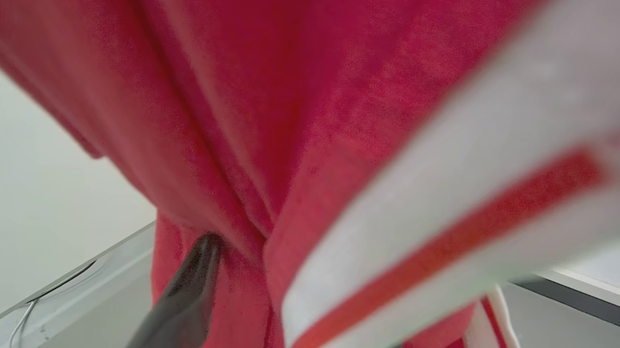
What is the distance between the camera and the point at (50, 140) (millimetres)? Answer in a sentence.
The point at (50, 140) sits 567 mm from the camera.
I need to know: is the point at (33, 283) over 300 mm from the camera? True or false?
True
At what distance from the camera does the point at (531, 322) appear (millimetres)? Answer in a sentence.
In camera coordinates, the point at (531, 322) has a depth of 584 mm.
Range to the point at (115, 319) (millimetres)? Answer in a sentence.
The z-distance from the camera to the point at (115, 319) is 610 mm.
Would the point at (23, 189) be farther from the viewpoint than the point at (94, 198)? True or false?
False
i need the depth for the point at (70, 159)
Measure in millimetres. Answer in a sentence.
From where the picture was taken, the point at (70, 159) is about 596 mm away.
